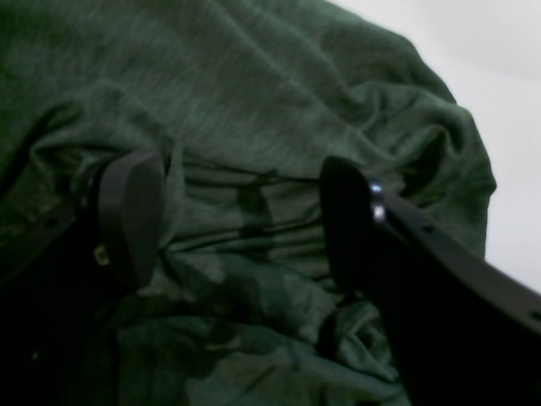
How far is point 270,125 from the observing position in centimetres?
13.8

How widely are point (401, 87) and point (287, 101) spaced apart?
0.195ft

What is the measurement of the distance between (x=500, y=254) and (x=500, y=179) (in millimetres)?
62

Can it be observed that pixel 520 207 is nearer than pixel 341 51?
No

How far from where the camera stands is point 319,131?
0.145 meters

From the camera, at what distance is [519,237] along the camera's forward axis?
26.8cm

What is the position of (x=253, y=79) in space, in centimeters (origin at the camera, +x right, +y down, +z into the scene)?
(-0.7, -5.3, 13.2)

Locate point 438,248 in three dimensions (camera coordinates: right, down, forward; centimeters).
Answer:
(3.4, 0.9, 6.7)

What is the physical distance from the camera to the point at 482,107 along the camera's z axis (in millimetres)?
226

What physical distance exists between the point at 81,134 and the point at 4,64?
37mm

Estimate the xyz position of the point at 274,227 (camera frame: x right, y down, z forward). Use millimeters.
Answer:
(2, 12, 147)

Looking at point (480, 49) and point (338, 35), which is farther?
point (480, 49)

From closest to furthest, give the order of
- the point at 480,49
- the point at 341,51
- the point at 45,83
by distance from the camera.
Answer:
the point at 45,83 < the point at 341,51 < the point at 480,49

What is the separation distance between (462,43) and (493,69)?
33 mm

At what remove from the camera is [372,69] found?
15.4 cm

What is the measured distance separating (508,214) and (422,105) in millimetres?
159

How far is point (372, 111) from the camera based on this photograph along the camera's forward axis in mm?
153

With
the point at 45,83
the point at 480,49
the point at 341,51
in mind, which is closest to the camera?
the point at 45,83

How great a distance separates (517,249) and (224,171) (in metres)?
0.262

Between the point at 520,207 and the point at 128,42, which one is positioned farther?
the point at 520,207

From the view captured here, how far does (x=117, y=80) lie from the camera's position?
118 mm

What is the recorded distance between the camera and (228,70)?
5.10 inches

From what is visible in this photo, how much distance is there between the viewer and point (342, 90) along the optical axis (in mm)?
147
